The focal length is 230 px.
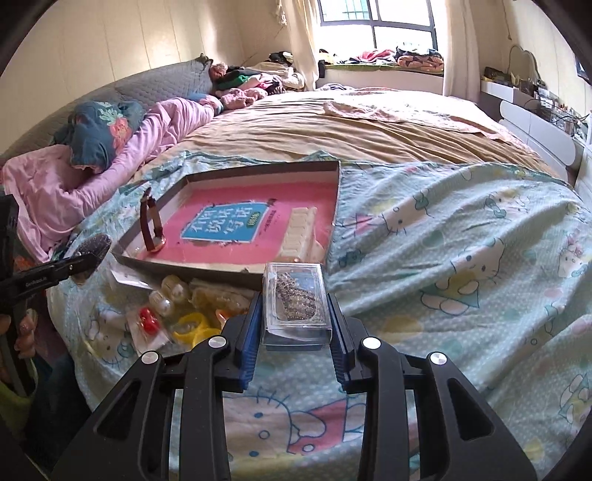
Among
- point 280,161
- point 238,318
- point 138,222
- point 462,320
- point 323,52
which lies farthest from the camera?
point 323,52

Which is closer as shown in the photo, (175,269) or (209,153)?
(175,269)

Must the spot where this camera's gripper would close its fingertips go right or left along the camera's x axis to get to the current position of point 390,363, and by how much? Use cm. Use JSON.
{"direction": "right", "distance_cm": 3.2}

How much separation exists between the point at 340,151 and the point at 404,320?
0.394 m

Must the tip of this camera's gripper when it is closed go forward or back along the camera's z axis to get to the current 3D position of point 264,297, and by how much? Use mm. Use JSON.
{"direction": "back", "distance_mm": 23}

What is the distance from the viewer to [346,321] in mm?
95

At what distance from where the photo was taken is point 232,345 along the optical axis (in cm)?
7.8

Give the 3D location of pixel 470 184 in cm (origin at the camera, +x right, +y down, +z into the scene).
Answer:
(28.7, -9.7, 27.8)

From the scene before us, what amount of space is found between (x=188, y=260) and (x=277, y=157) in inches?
12.80

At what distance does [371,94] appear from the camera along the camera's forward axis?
1.093m

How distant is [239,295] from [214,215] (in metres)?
0.183

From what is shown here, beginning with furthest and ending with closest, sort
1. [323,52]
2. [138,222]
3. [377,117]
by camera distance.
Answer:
[323,52] → [377,117] → [138,222]

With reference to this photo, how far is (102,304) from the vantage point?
0.216 metres

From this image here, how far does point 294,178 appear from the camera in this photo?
1.190ft

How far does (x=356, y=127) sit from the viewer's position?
1.889 ft

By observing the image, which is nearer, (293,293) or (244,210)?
(293,293)

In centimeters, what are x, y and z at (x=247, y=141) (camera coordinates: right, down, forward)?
(-14.4, -31.7, 64.3)

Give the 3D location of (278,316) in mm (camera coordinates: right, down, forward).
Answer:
(-7, 32, 96)

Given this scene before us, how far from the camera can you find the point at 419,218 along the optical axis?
0.814 feet

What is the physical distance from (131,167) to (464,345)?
0.972 m

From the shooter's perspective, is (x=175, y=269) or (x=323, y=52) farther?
(x=323, y=52)

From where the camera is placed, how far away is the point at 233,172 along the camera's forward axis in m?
0.383

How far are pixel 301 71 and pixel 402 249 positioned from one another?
2543 millimetres

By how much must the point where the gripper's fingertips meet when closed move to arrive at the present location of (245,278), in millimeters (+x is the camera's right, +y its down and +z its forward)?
(-43, -7, 62)

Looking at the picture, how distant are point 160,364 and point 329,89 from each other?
2613 millimetres

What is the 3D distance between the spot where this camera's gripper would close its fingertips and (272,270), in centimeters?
2.9

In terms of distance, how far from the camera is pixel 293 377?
0.149m
